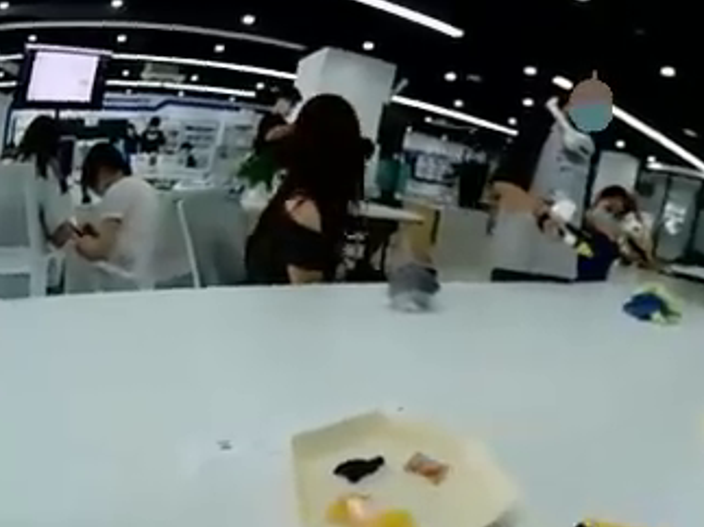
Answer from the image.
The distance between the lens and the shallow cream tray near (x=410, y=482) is 41.1cm.
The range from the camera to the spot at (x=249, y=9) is 475.7cm.
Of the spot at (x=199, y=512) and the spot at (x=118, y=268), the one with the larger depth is the spot at (x=118, y=268).
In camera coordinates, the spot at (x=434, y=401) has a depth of 59.6cm.
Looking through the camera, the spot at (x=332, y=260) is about 117.8cm away.
